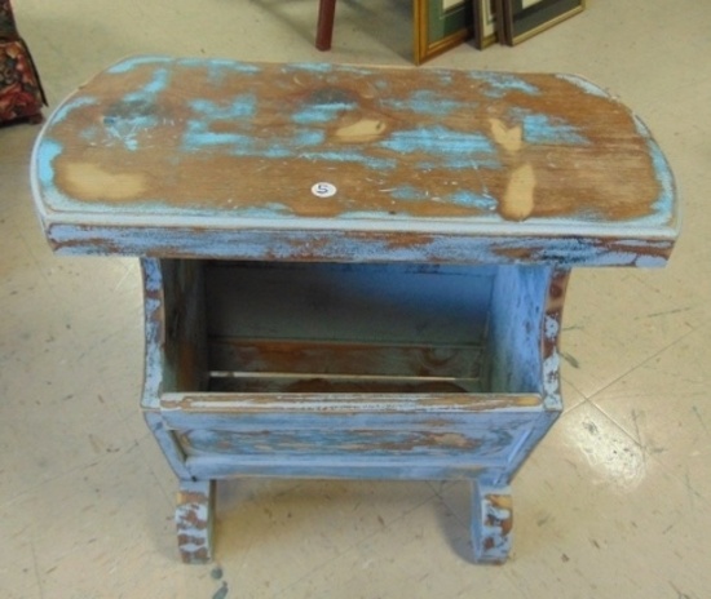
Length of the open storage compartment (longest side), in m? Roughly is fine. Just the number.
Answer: 0.4
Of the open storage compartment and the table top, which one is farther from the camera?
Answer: open storage compartment
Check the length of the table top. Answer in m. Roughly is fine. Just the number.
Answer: 0.5
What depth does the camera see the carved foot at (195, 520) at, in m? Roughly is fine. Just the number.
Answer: 1.2
